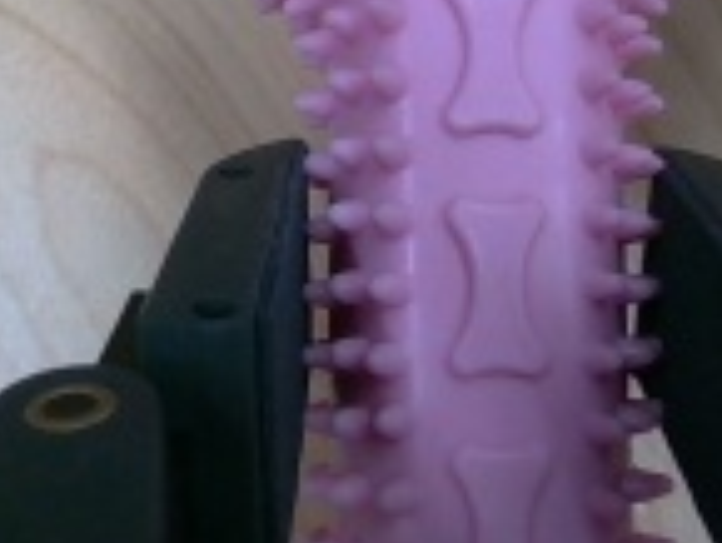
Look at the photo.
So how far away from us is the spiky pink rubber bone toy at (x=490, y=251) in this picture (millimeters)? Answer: Around 91 mm
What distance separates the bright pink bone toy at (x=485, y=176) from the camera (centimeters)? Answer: Around 9.1 cm
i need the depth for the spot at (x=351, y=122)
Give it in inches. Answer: Around 3.7 in
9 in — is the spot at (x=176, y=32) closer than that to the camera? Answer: Yes
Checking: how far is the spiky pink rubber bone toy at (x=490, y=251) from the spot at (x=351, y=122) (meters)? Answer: Around 0.017 m
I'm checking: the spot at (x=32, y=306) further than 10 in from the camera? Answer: No
